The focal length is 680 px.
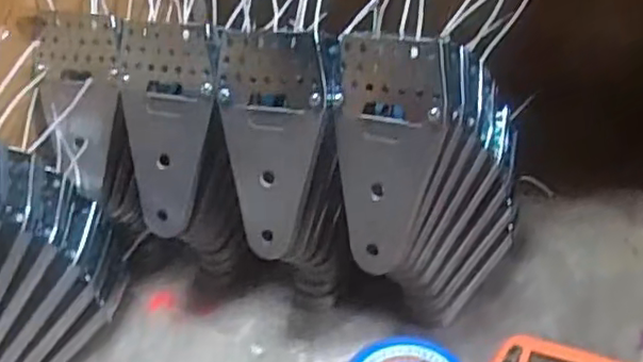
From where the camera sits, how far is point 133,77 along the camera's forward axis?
0.431 m

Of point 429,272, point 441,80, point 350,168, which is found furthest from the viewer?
point 429,272

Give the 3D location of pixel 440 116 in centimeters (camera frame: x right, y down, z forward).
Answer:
(6.3, -3.4, 36.1)

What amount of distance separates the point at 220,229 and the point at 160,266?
7.3 centimetres

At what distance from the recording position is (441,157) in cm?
38.2

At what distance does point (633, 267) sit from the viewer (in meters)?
0.491

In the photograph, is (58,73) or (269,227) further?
(58,73)

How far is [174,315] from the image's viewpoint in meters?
0.489

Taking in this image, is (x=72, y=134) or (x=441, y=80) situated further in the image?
(x=72, y=134)

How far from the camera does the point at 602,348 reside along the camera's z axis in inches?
16.98

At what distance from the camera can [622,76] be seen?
556 mm

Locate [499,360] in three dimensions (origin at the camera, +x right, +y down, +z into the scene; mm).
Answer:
(91, 91, 347)

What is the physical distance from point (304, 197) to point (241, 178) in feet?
0.133

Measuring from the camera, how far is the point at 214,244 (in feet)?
1.616

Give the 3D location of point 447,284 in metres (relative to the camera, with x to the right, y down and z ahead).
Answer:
(0.085, 0.070, 0.456)

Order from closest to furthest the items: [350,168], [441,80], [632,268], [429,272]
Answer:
[441,80], [350,168], [429,272], [632,268]

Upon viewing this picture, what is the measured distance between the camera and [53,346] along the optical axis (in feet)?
1.443

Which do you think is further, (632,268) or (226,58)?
(632,268)

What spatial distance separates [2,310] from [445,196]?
0.883 feet

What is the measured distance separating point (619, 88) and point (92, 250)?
433 mm

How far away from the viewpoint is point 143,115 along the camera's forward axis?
17.14 inches

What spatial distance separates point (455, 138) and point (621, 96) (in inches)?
9.80

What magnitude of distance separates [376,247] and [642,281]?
211 mm
